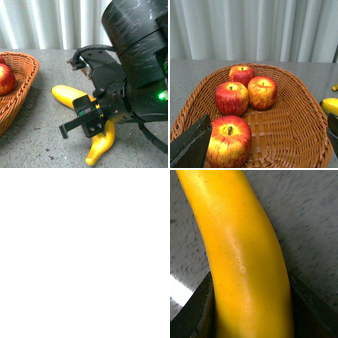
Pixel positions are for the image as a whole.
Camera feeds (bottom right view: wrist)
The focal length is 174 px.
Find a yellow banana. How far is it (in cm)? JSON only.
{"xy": [228, 225], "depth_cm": 7.6}
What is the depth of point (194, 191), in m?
0.086
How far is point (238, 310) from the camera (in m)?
0.069
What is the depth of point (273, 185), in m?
0.145
